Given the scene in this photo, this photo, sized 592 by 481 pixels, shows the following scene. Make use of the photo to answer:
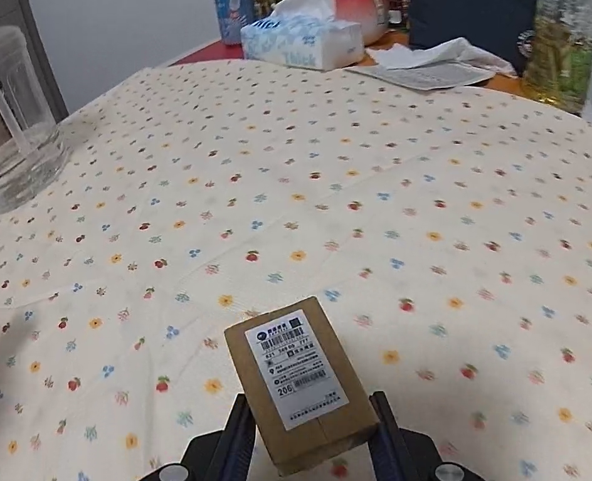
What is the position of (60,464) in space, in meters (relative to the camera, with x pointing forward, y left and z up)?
(0.134, 0.114, -0.100)

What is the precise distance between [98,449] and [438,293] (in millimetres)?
184

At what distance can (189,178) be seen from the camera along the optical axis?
0.287 m

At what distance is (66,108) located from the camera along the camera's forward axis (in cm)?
149.8

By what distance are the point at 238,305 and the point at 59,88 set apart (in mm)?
1779

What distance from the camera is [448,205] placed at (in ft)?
0.778

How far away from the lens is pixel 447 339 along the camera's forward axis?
16.7 centimetres

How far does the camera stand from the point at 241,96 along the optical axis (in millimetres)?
396

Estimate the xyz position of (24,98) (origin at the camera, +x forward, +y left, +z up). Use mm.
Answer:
(284, 256, 148)

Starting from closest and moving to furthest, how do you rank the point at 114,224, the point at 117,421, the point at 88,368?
1. the point at 117,421
2. the point at 88,368
3. the point at 114,224

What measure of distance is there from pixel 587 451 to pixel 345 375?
0.127 meters

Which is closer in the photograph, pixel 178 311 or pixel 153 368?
pixel 153 368

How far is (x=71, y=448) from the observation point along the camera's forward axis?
140 millimetres

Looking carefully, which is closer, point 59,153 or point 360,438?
point 360,438

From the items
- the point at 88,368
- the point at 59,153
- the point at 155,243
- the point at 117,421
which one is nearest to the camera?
the point at 117,421

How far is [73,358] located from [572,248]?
0.306 meters

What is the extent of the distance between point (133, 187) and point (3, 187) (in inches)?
6.30

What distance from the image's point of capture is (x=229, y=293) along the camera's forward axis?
0.200m

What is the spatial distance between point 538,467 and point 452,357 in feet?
0.215

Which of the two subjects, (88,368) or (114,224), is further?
(114,224)

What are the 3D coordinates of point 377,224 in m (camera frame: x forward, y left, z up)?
(0.227, -0.048, 0.010)

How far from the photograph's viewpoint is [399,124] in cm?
32.0

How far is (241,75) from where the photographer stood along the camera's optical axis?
0.449m
